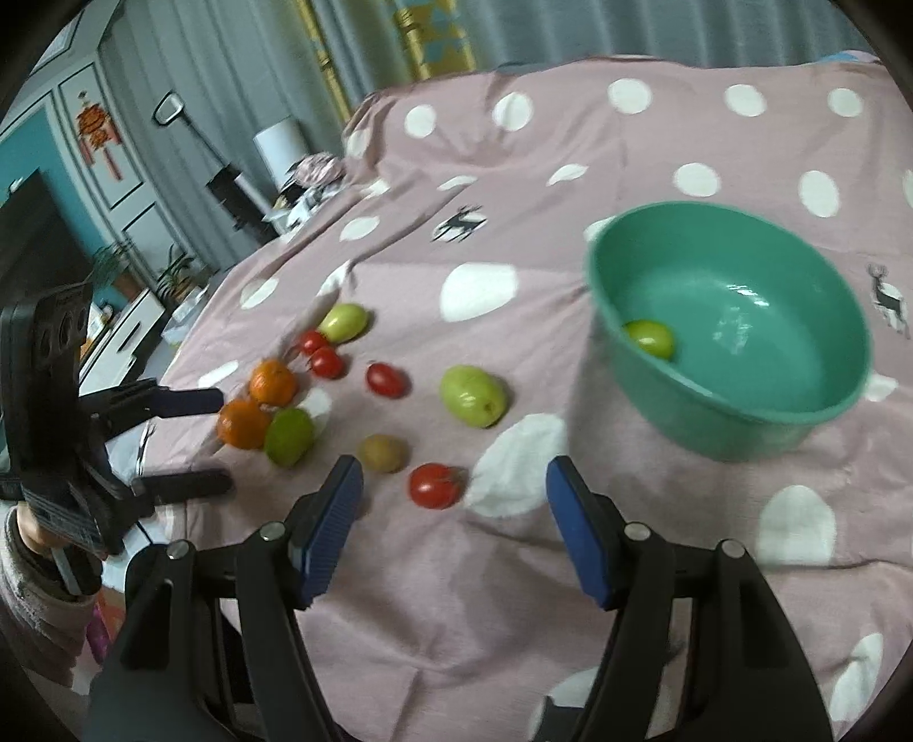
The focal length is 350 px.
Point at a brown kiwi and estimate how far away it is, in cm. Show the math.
Location: (383, 452)
Endpoints: (382, 434), (382, 474)
Size in pixels = 474 - 434 = 40 px
True size ~ 2.6 cm
Distance from the camera = focal length * true size / size in pixels = 350 * 2.6 / 40 = 22.8 cm
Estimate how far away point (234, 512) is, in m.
0.21
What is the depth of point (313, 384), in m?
0.31
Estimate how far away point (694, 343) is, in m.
0.22
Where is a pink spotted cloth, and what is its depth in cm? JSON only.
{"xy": [571, 143], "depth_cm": 45.4}
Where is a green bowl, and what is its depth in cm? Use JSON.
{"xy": [736, 377], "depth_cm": 19.2}
